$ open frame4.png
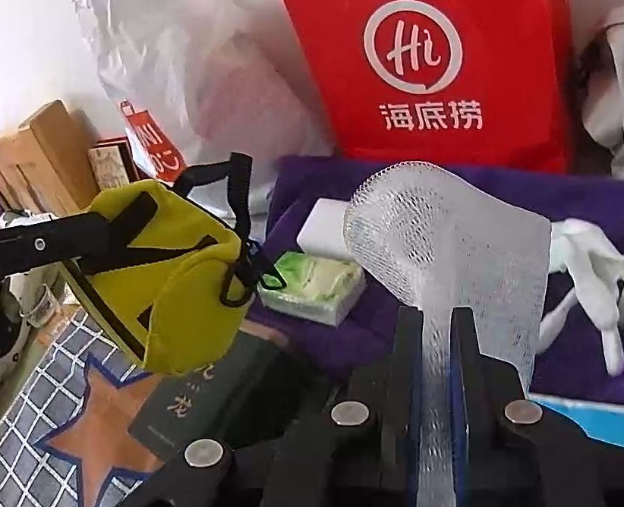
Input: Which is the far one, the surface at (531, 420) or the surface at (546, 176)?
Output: surface at (546, 176)
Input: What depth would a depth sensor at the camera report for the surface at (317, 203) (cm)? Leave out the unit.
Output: 42.9
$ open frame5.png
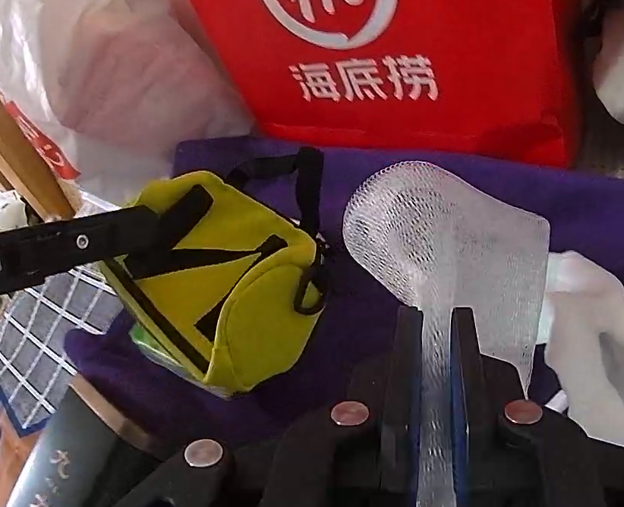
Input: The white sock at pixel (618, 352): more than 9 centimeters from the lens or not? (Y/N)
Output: Y
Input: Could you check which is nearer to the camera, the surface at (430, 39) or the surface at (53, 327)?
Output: surface at (430, 39)
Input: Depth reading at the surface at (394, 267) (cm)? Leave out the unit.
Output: 13.3
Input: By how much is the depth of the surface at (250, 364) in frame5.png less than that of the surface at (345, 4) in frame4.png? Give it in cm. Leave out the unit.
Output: 16.8
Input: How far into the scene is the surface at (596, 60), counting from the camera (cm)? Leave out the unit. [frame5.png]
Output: 21.1
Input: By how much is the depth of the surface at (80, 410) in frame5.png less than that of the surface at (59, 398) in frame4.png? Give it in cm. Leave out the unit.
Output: 20.5
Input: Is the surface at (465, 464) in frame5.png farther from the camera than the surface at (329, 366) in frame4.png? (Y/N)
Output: N
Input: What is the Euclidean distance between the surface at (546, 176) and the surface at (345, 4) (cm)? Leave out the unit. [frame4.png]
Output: 22.5
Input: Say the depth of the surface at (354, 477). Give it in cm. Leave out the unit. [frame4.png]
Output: 6.9
